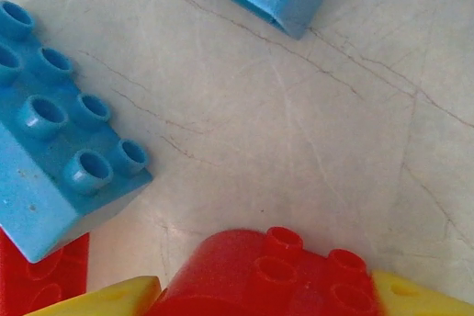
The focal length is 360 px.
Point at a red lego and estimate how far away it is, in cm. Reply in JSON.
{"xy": [258, 307], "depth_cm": 6.8}
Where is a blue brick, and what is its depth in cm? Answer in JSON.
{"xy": [46, 163], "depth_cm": 7.6}
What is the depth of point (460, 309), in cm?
7.0
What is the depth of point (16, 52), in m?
0.090
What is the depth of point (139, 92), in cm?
9.9
